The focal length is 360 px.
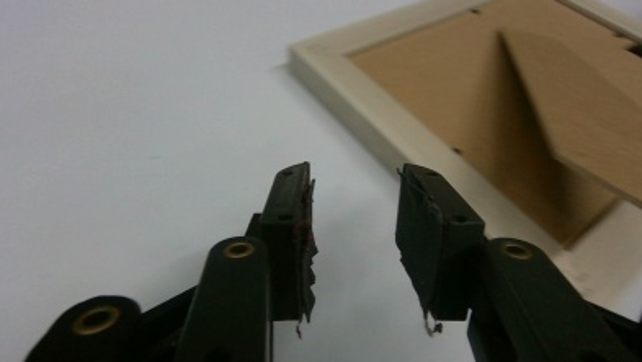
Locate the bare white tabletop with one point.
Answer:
[141, 110]

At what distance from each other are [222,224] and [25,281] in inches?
3.08

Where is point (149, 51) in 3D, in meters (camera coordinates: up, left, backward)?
(0.084, 0.111, -0.230)

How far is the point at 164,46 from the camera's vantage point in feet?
0.769

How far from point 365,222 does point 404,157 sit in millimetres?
37

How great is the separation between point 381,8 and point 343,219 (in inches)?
7.85

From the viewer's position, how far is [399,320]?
14.1 centimetres

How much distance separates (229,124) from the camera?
7.77 inches

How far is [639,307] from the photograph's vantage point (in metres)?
0.151

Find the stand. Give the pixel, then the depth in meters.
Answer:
(590, 126), 0.142 meters

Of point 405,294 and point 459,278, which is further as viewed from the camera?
point 405,294

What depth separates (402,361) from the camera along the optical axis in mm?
132

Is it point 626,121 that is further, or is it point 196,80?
point 196,80

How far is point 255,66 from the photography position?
229mm

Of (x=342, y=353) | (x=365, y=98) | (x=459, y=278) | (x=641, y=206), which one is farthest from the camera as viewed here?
(x=365, y=98)

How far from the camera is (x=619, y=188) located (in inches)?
4.27

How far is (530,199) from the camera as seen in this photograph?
173mm

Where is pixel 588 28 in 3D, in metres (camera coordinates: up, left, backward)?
(0.115, -0.202, -0.264)

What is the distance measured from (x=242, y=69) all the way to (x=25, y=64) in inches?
5.09
